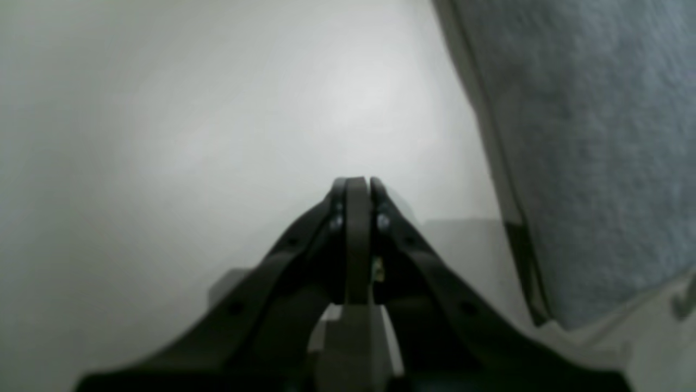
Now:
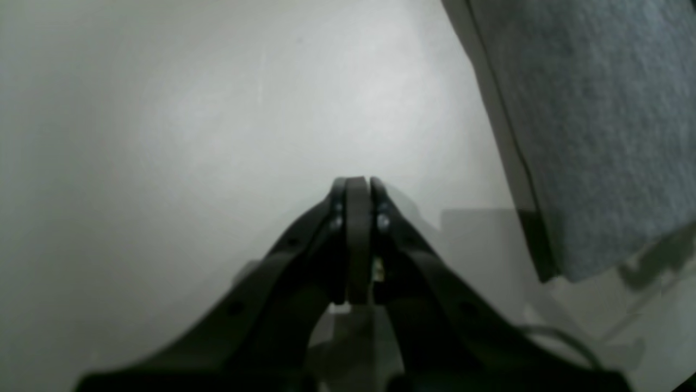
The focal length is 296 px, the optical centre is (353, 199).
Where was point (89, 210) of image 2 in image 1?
[55, 266]
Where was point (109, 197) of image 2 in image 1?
[78, 252]
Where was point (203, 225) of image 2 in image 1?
[182, 286]
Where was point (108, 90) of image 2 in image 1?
[83, 137]
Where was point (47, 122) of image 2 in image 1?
[13, 169]
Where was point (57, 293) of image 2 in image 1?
[14, 356]
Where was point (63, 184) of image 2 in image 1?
[27, 237]
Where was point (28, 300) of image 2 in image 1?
out of view
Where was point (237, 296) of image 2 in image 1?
on the gripper
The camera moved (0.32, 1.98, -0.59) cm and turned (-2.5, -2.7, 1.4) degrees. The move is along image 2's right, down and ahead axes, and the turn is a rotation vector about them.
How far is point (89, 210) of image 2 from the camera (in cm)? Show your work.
Match in image 1: (55, 266)
Lens distortion: too large to triangulate
Depth: about 13.1 cm
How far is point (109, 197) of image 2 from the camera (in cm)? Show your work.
Match in image 1: (78, 252)
Lens distortion: small
Without the rotation = (78, 252) rotated by (2.5, 2.7, -1.4) degrees = (106, 243)
Parallax in y = 243 - 197 = 46 px
Pixels from centre = 243 - 199 = 44 px
Depth = (focal length * move down - pixels from centre * move ahead) / parallax = (296 * 1.98 - 44 * (-0.59)) / 46 = (586.08 - (-25.96)) / 46 = 612.04 / 46 = 13.3 cm
